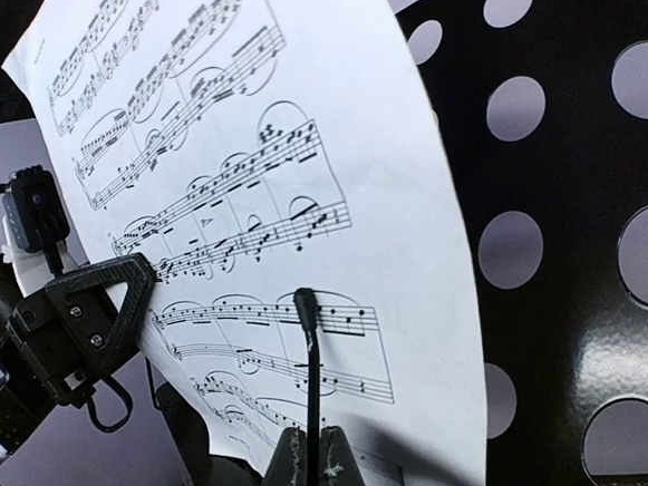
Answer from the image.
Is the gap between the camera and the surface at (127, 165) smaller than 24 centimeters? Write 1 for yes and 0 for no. 1
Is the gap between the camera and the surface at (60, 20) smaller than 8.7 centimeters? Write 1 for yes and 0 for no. 0
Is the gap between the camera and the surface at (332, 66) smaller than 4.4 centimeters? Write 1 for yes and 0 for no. 0
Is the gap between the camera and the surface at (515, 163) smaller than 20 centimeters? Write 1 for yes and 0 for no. 1
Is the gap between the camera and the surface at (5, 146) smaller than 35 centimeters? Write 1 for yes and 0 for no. 0
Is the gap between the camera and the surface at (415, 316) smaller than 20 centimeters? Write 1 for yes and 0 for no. 1
